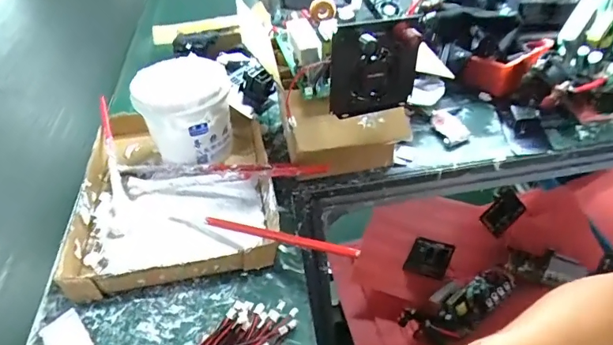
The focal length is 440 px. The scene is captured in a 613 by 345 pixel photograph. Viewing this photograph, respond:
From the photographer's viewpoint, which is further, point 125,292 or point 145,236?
point 145,236

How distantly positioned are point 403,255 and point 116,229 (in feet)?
2.234

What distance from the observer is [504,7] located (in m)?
0.663

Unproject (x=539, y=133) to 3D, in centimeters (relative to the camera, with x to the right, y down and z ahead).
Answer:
(32.8, -5.4, 61.3)

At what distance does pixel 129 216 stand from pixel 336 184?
0.268 m

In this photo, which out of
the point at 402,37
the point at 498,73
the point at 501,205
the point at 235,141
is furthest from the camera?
the point at 501,205

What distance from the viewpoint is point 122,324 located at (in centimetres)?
46.8

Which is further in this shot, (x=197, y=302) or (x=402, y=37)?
(x=197, y=302)

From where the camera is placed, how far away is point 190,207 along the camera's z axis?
0.580 meters

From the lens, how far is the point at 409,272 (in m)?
0.983

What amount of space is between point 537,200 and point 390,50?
0.796 meters

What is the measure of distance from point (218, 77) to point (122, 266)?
27.2cm

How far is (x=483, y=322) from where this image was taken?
862 mm

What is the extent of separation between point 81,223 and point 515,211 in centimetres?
86.9

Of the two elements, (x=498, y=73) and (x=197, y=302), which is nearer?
(x=197, y=302)

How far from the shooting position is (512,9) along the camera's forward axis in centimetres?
68.6

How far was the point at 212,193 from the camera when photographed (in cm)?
60.7

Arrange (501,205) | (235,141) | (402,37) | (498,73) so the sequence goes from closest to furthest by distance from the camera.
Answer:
(402,37), (498,73), (235,141), (501,205)

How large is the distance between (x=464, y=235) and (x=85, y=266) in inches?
31.14

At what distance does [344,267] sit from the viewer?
1105 mm

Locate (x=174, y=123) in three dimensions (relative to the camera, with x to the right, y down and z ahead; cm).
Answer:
(-17.1, -6.3, 58.6)

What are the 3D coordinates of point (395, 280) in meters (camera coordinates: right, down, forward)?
(0.208, 0.253, 1.027)

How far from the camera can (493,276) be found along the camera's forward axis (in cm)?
92.2
